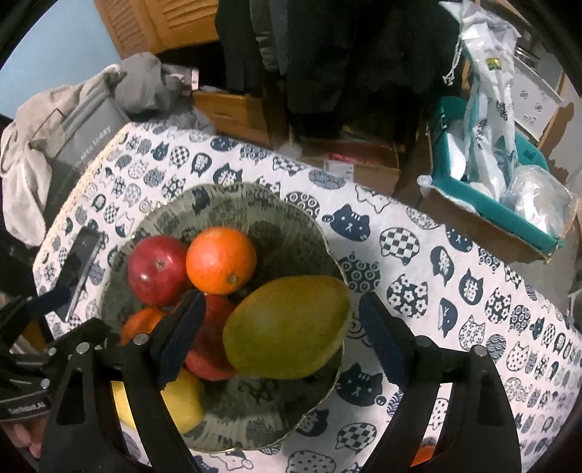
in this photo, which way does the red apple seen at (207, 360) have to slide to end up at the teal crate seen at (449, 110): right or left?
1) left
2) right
2
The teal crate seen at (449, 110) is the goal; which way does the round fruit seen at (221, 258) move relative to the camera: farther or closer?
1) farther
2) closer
1
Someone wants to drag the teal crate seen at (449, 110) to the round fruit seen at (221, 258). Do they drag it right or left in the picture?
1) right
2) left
2
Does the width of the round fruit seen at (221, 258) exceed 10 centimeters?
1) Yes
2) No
2
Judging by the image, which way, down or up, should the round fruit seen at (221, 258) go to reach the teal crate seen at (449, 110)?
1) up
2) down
1
